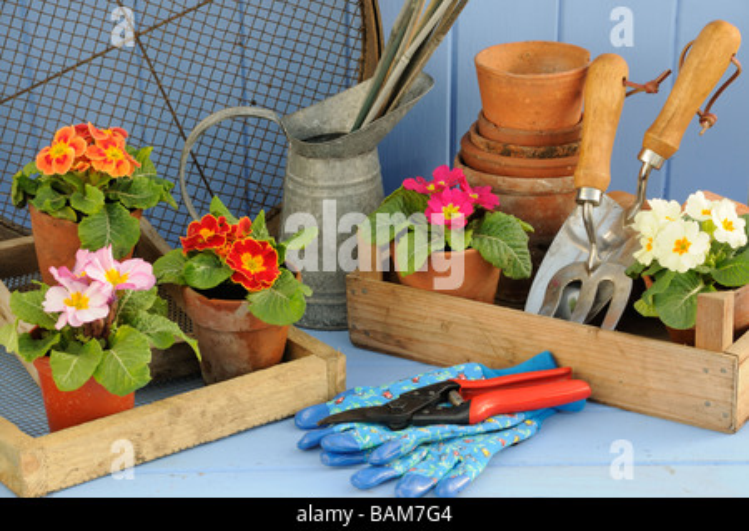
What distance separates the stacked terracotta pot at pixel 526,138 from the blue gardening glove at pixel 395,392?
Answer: 0.27m
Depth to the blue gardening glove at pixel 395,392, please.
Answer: 1.41m
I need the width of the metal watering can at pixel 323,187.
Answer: 0.20m
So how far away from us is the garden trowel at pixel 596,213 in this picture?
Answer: 1.49m
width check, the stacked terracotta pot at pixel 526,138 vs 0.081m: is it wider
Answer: Yes
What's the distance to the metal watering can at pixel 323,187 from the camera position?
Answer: 1.53m
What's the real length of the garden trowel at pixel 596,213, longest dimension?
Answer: 0.28m
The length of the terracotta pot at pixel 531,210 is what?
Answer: 0.11m
